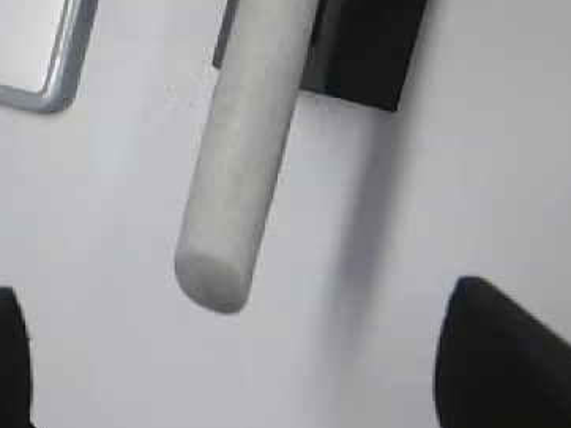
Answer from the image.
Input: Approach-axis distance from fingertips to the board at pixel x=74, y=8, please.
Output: 23.1 centimeters from the fingertips.
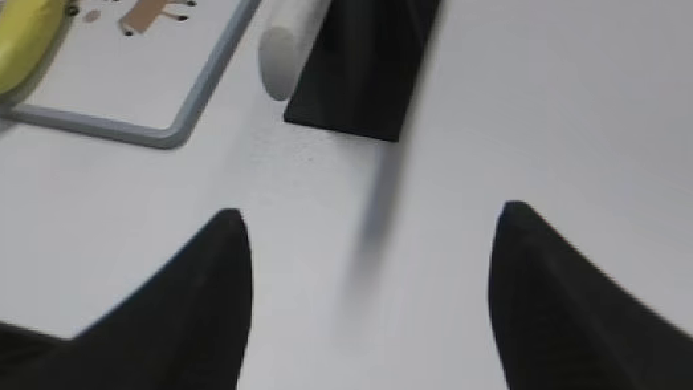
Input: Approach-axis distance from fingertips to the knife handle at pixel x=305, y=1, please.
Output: 17.3 centimeters from the fingertips.
